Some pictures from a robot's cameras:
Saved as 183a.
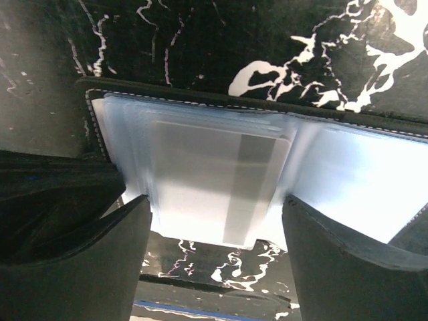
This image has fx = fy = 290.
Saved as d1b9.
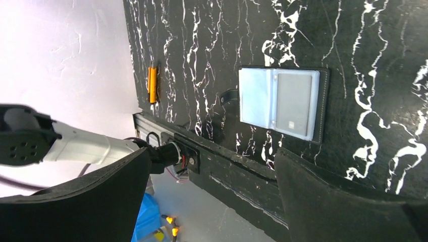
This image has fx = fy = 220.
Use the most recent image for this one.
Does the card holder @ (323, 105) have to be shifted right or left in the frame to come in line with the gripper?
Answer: left
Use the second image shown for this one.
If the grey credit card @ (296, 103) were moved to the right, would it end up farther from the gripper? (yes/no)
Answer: yes
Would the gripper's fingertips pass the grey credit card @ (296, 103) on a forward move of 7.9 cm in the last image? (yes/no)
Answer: no
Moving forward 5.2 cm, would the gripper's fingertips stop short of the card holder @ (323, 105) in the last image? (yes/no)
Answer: yes
